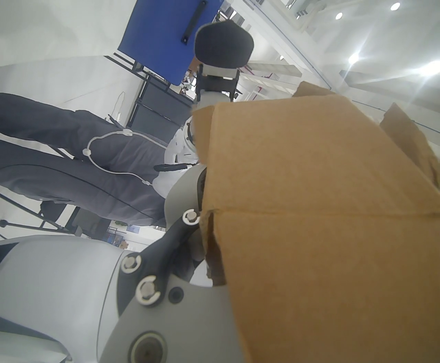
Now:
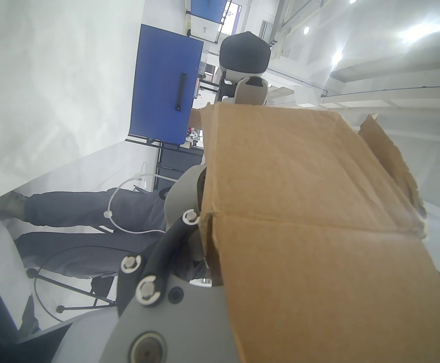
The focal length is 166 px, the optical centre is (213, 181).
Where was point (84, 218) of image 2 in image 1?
[43, 134]
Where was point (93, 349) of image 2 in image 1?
[40, 273]
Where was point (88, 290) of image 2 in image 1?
[37, 211]
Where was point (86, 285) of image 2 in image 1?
[35, 206]
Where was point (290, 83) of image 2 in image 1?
[301, 63]
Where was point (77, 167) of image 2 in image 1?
[43, 72]
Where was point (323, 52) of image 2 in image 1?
[345, 46]
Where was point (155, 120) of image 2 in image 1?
[153, 44]
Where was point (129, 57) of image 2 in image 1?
out of view
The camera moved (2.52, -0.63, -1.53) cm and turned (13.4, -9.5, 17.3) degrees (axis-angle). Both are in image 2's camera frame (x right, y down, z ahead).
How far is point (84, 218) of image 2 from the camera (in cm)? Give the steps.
Match in image 1: (43, 134)
Lens distortion: too large to triangulate
Depth: about 78.5 cm
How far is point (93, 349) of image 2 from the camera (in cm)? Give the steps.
Match in image 1: (40, 273)
Lens distortion: too large to triangulate
Depth: about 26.0 cm
